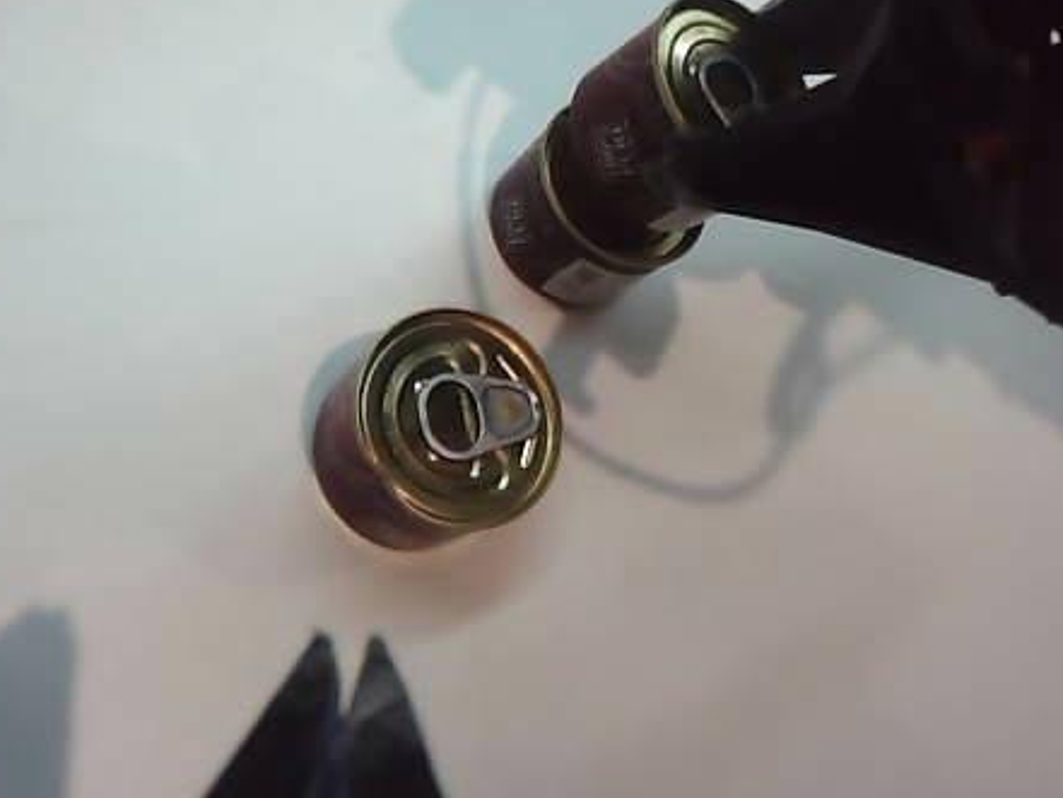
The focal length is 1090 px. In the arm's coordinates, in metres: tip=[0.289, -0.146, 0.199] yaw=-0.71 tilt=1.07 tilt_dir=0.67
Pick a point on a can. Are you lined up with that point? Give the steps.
Can: pixel (439, 430)
Where the gripper would land if lowered straight down: (124, 794)
Gap right in the image ≈ 0.055 m
Gap up in the image ≈ 0.076 m
Image right, in the arm's axes = (cos(yaw), sin(yaw)) = (cos(-0.71), sin(-0.71)) = (0.758, -0.652)
Image up, in the arm's axes = (-sin(yaw), cos(yaw)) = (0.652, 0.758)
Move = gap right × image right + gap up × image up = 0.055 × (0.758, -0.652) + 0.076 × (0.652, 0.758) = (0.091, 0.022) m
Target = tip + move = (0.289, -0.146) + (0.091, 0.022) = (0.380, -0.124) m
Length of the move = √(0.091² + 0.022²) = 0.094 m
Lined up (within 0.02 m)? 0.094 ≥ 0.02, so no
